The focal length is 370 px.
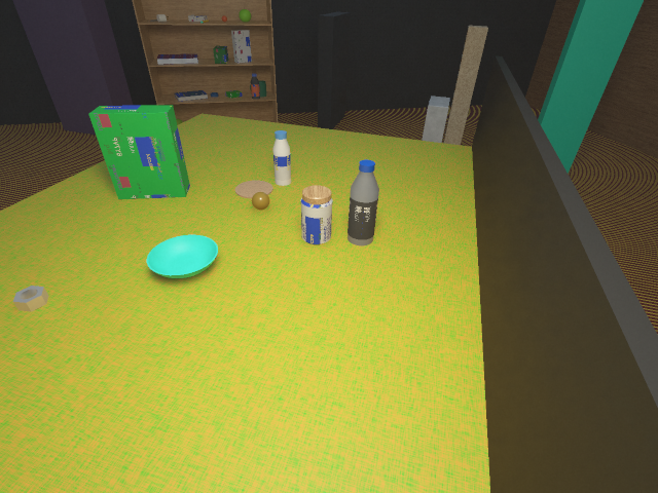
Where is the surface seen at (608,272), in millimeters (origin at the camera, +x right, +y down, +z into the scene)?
(205, 19, 269)

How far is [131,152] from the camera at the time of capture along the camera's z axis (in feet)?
2.759

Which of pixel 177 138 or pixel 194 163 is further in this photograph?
pixel 194 163

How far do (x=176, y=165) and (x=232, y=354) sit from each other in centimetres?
53.3

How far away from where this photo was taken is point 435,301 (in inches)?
25.24

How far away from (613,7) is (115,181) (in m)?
2.090

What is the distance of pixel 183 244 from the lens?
0.730 meters

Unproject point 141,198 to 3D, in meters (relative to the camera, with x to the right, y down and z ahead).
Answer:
(-0.465, -0.119, 0.910)

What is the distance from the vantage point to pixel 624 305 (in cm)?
24.1

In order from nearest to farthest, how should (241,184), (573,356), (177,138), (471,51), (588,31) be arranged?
(573,356) → (177,138) → (241,184) → (588,31) → (471,51)

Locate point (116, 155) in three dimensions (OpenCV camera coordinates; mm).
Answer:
(-486, -208, 841)

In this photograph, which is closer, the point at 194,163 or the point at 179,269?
the point at 179,269

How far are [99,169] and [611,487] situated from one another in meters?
1.214

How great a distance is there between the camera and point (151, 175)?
87.8 centimetres

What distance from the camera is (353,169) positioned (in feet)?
3.557

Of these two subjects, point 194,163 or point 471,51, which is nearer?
point 194,163

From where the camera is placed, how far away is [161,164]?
0.867 m

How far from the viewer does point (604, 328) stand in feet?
0.799

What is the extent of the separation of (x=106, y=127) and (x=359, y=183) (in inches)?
22.52

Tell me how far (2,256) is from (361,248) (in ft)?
2.306

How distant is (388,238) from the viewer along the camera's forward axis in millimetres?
795

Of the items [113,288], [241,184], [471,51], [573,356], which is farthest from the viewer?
[471,51]

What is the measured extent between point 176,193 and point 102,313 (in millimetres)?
398
